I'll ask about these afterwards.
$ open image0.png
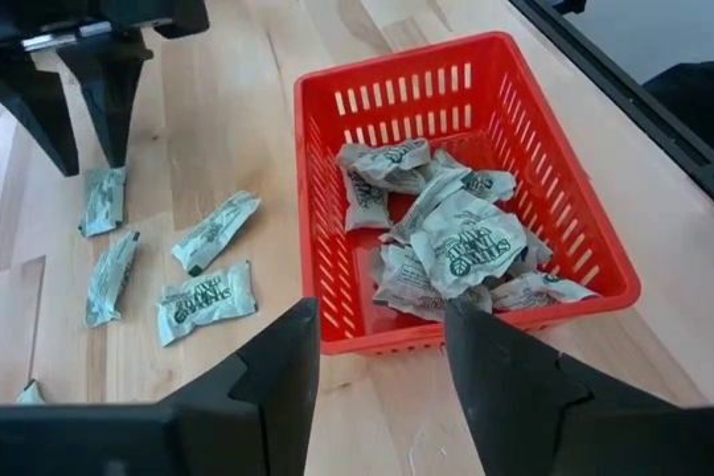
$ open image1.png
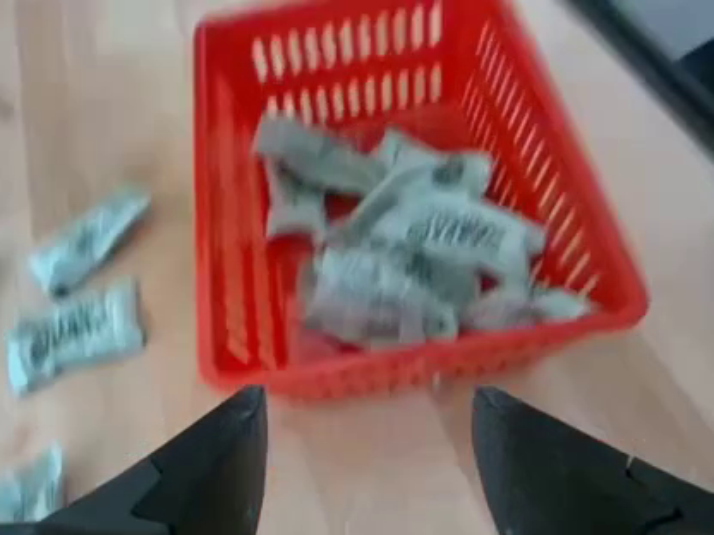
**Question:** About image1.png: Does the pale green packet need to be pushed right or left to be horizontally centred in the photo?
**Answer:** Right

